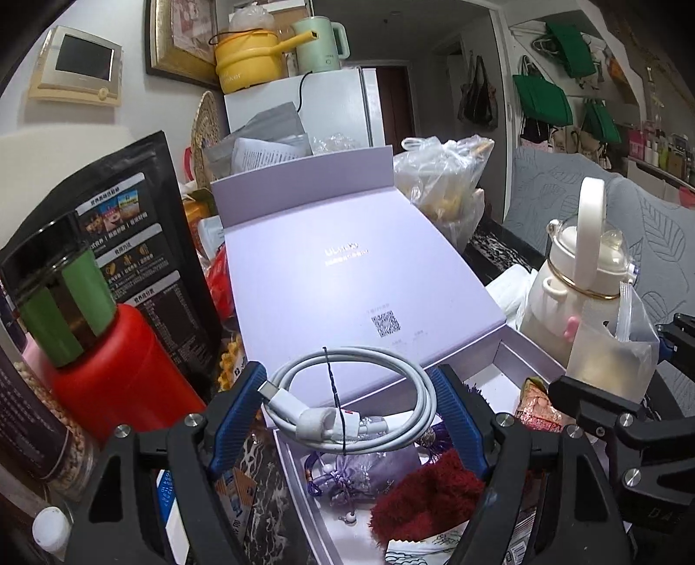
For this image, is the open lilac box located at <528, 352> less than 400 mm away from the camera? Write 1 for yes and 0 for no. 1
Give the 3D distance separating the open lilac box located at <528, 352> and the lilac pouch located at <369, 470>. (in millimeters) Approximately 168 mm.
As seen in the photo, which lies farther from the camera: the lilac pouch located at <369, 470> or the black pouch located at <143, 244>? The black pouch is more distant.
In this picture, how far from the camera is the surface at <364, 83> (millimeters)? The depth is 666 mm.
Of the surface at <480, 88> and the surface at <204, 234>, which has the smaller depth? Looks like the surface at <204, 234>.
